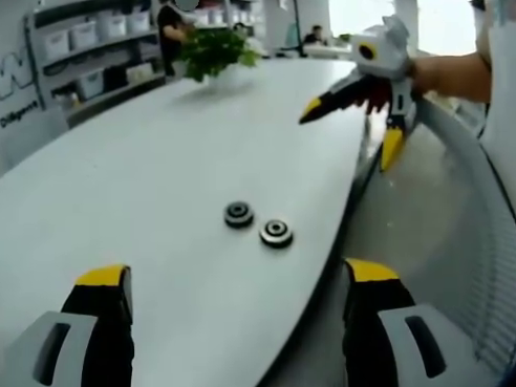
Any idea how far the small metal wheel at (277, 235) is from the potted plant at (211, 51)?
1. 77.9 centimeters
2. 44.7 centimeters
1
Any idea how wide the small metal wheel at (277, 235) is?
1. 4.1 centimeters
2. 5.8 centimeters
1
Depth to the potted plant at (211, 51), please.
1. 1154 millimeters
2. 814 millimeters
2
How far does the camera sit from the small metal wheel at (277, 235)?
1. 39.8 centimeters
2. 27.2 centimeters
2
